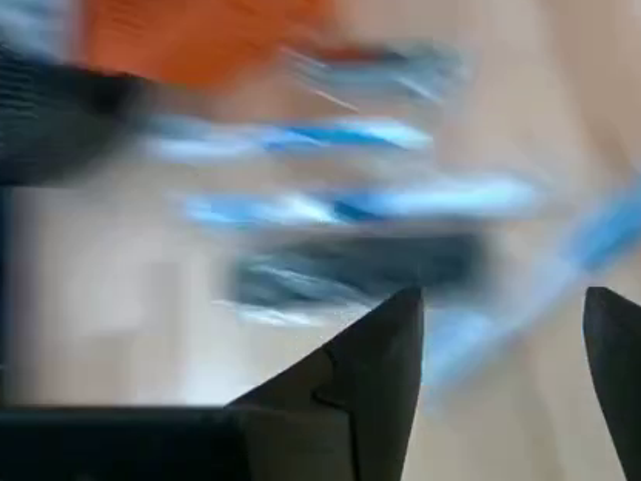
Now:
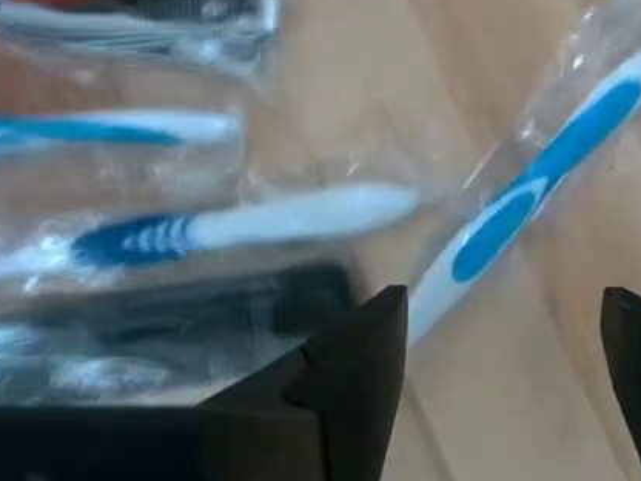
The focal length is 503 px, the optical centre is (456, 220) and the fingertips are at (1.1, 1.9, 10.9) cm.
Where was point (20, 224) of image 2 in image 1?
[303, 191]
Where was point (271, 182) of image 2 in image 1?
[449, 178]
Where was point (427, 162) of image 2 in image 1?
[558, 173]
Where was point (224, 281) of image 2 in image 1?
[405, 238]
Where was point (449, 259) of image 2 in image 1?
[566, 243]
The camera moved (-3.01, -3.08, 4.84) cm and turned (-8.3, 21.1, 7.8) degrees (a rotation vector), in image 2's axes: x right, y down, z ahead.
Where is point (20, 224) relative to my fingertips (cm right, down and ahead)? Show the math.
Match in image 1: (303, 191)
Lens distortion: small
With the camera's turn undone = (303, 191) rotated by (8.3, -21.1, -7.8) degrees = (48, 143)
Disparity in y = 143 - 224 = -81 px
Pixels from centre = 143 - 220 = -77 px
Depth = (focal length * move down - pixels from centre * move ahead) / disparity = (503 * (-3.08) - (-77) * 4.84) / (-81) = (-1549.24 - (-372.68)) / (-81) = -1176.56 / (-81) = 14.5 cm
Right of the camera = (x - centre x) * depth / focal length = (20 - 456) * 14.5 / 503 = -12.6 cm
Down from the camera = (y - centre y) * depth / focal length = (224 - 220) * 14.5 / 503 = 0.1 cm
Offset = (right, down, depth) - fingertips = (-12.6, 0.1, 14.5) - (1.1, 1.9, 10.9) = (-13.7, -1.8, 3.6) cm
Is that point where the fingertips would close? no
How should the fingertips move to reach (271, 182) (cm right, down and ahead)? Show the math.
Match in image 1: (449, 178)
Lens distortion: small
With the camera's turn undone = (449, 178) rotated by (8.3, -21.1, -7.8) degrees = (240, 111)
Disparity in y = 111 - 182 = -71 px
Pixels from centre = 111 - 220 = -109 px
Depth = (focal length * move down - pixels from centre * move ahead) / disparity = (503 * (-3.08) - (-109) * 4.84) / (-71) = (-1549.24 - (-527.56)) / (-71) = -1021.68 / (-71) = 14.4 cm
Right of the camera = (x - centre x) * depth / focal length = (271 - 456) * 14.4 / 503 = -5.3 cm
Down from the camera = (y - centre y) * depth / focal length = (182 - 220) * 14.4 / 503 = -1.1 cm
Offset = (right, down, depth) - fingertips = (-5.3, -1.1, 14.4) - (1.1, 1.9, 10.9) = (-6.4, -3.0, 3.5) cm
Is that point where the fingertips would close? no
